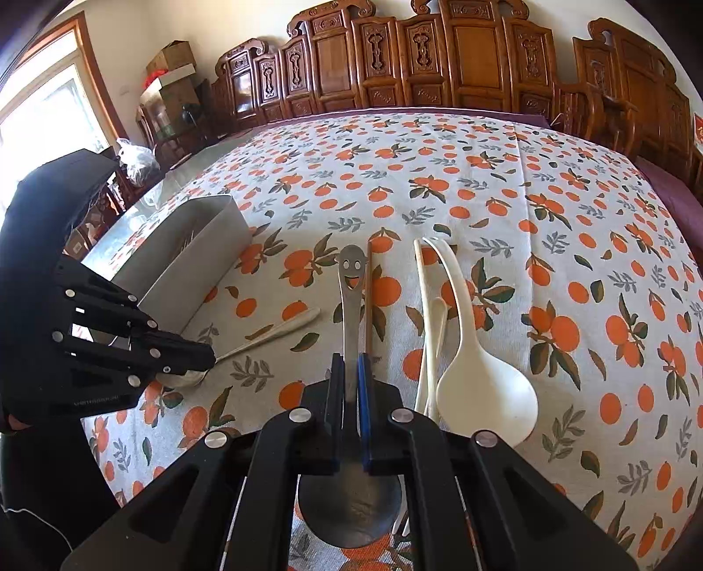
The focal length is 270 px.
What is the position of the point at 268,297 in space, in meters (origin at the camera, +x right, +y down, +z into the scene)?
(-0.068, 0.001, 0.221)

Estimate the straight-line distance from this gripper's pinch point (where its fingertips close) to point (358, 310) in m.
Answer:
0.033

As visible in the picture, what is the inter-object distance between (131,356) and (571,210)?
39.6 centimetres

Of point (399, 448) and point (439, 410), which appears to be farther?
point (439, 410)

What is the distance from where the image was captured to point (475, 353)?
143 millimetres

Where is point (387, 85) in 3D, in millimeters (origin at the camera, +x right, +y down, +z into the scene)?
(176, -979, 965)

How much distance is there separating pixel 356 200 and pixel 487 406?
241mm

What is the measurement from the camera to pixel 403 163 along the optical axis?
329 millimetres

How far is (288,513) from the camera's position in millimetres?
47

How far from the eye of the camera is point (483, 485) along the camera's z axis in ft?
0.165

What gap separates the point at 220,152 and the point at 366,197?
665 mm

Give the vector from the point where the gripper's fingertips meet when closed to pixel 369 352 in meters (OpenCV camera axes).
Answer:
(0.011, -0.001, 0.038)

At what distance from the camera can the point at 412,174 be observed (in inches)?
11.97

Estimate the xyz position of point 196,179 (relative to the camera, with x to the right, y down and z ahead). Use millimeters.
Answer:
(-380, -290, 549)

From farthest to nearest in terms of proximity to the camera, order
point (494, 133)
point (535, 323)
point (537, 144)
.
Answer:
point (494, 133)
point (537, 144)
point (535, 323)

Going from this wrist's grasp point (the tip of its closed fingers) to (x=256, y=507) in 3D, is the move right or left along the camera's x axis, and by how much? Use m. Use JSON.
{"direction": "left", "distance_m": 0.021}

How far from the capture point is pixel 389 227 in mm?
244

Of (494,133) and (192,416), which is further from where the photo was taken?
(494,133)

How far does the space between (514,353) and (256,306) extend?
196 mm

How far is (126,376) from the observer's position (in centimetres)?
9.6

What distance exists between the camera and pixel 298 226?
11.01 inches

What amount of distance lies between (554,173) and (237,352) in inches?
16.76

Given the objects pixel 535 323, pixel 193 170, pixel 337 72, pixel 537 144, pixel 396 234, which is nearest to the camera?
pixel 535 323

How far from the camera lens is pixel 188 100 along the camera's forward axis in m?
1.321

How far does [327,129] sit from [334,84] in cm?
89.3

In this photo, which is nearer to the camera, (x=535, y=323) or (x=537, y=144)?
(x=535, y=323)

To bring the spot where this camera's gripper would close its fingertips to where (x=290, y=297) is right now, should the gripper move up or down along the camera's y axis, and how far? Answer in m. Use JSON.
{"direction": "up", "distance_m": 0.036}
